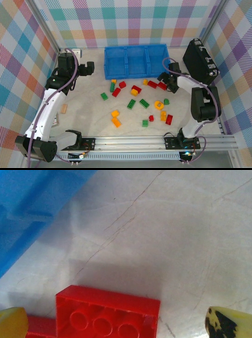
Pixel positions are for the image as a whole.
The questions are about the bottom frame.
Before approaching the blue tray @ (10, 206), the arm must first move 0.04 m left and 0.06 m up.
Projected onto the approach axis, the distance from the fingertips to the red lego brick @ (106, 319) comes to 0.01 m.
